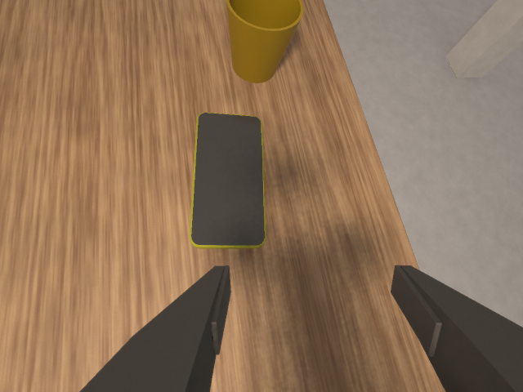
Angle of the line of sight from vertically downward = 23 deg
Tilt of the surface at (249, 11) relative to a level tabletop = 81 deg
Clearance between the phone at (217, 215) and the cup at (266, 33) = 5 cm
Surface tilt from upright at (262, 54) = 8 deg
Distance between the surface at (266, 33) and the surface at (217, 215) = 19 cm
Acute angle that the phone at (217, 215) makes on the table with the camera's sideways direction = 88 deg
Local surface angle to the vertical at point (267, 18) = 9 deg
